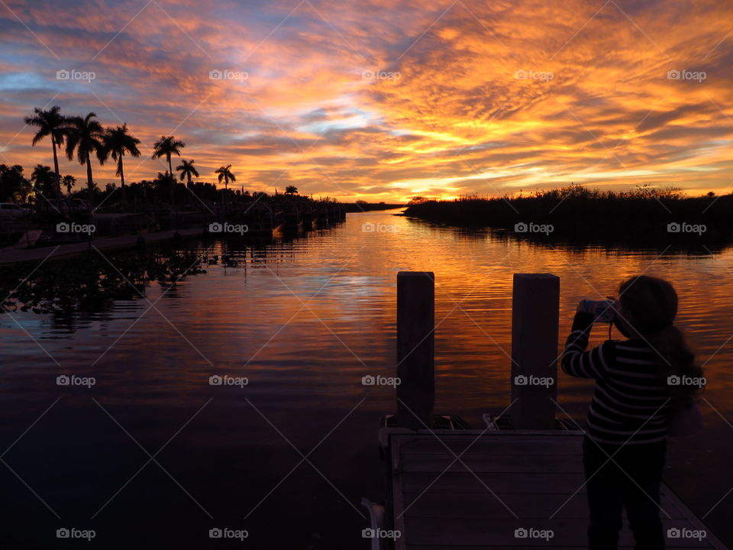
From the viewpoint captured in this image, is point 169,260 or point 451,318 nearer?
point 451,318

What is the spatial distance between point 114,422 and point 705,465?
6.80 metres

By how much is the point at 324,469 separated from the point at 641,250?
27771 millimetres

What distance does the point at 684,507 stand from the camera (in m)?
3.64

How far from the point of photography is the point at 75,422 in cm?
636

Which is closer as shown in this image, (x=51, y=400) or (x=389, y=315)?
(x=51, y=400)

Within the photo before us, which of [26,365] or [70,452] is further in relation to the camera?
[26,365]

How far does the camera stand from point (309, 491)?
4953 millimetres

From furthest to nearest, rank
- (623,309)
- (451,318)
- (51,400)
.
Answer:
(451,318) → (51,400) → (623,309)

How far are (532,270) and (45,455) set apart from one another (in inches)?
736

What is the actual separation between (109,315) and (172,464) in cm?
879

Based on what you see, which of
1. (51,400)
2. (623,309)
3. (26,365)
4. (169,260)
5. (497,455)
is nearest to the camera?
(623,309)

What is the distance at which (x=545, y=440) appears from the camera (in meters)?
4.70

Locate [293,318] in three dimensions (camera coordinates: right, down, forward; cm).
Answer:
(-179, 106, 1241)

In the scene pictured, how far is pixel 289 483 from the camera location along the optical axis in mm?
5074

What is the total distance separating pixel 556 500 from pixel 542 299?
1762mm

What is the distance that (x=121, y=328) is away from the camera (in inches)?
447

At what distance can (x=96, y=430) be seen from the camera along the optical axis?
6.15m

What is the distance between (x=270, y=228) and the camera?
5431 cm

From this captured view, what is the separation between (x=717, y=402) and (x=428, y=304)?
4.84 m

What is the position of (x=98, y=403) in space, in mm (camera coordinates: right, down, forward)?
(-3680, 1769, 6957)

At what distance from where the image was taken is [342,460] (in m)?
5.50

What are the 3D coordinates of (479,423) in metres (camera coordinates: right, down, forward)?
(1.42, 1.87, 6.38)
